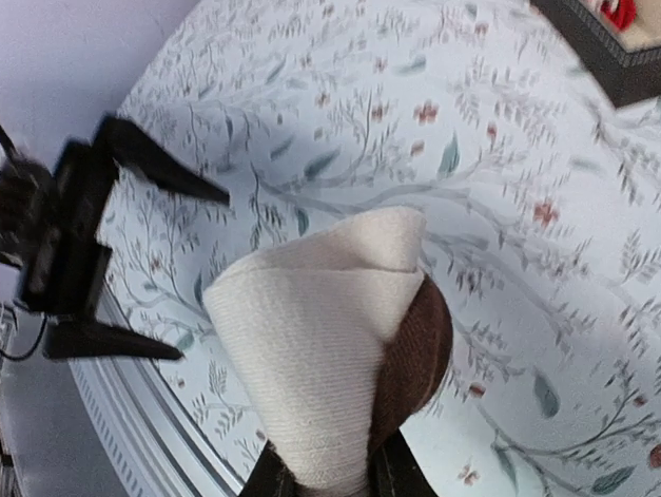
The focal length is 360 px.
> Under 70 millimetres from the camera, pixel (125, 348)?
no
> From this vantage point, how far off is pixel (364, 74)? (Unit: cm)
Pixel (364, 74) lies at roughly 26.4 centimetres from the camera.
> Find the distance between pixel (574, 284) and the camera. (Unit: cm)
Looking through the camera, pixel (574, 284) is about 15.1 centimetres away.
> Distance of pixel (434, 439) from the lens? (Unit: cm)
The camera sees pixel (434, 439) at a depth of 16.0 centimetres.
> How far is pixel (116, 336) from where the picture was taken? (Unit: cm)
The camera sees pixel (116, 336) at a depth of 17.0 centimetres.
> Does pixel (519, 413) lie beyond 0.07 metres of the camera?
yes
